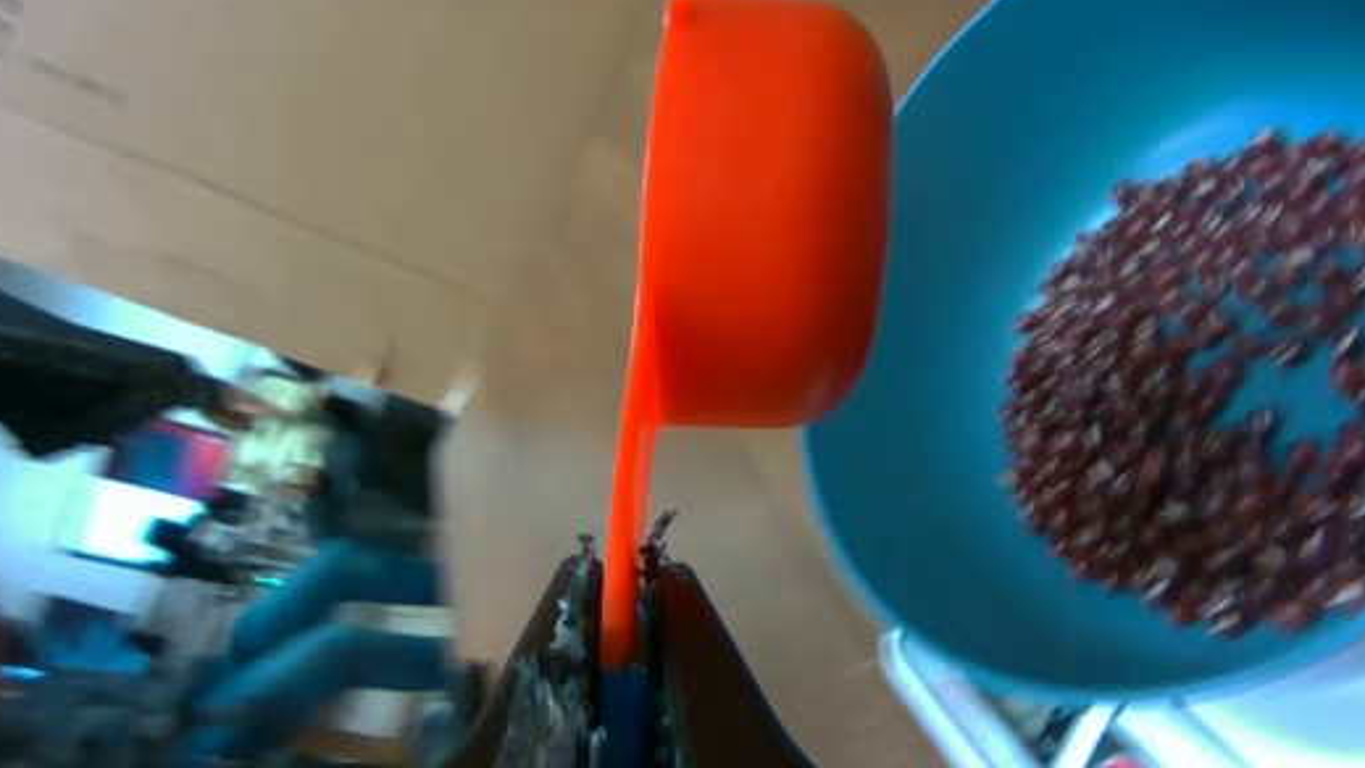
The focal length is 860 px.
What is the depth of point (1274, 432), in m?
0.181
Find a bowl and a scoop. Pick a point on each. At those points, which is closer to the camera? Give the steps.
Bowl: pixel (1276, 1), depth ≈ 18.7 cm
Scoop: pixel (764, 243), depth ≈ 9.4 cm
Compare the depths: 9.4 < 18.7
Closer: scoop
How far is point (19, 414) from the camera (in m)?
0.248
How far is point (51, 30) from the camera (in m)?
0.818
